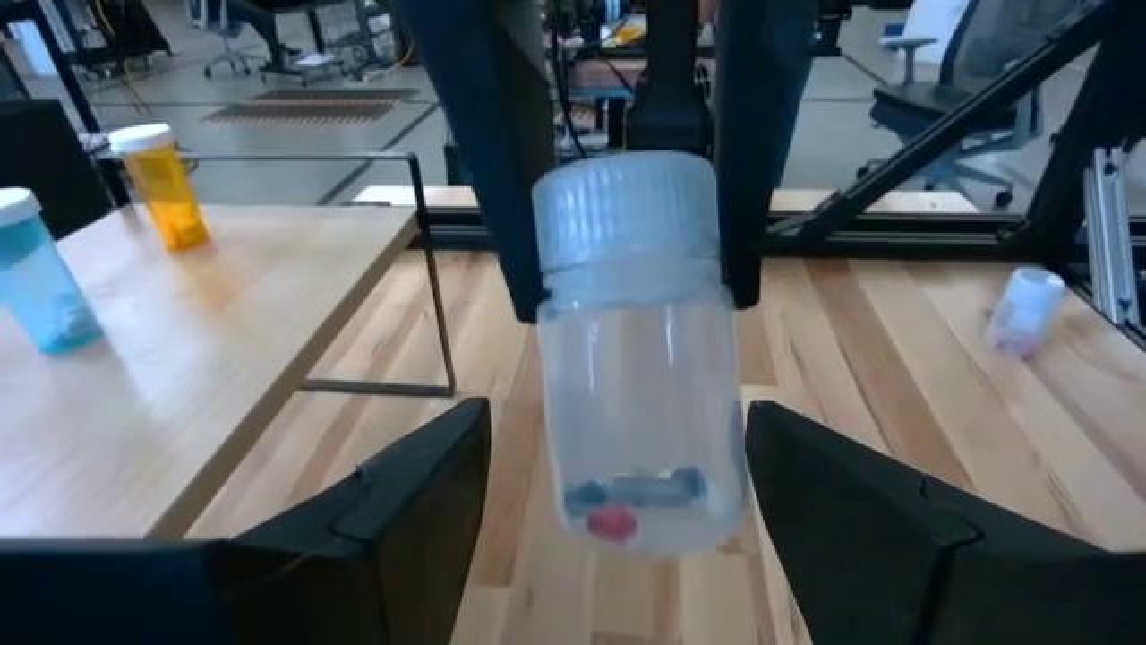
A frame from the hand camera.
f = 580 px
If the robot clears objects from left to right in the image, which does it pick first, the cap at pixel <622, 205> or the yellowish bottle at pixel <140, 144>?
The yellowish bottle.
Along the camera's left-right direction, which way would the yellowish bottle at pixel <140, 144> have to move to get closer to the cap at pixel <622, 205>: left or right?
Right.
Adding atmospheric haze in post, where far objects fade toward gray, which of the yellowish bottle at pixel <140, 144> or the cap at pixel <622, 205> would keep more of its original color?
The cap.
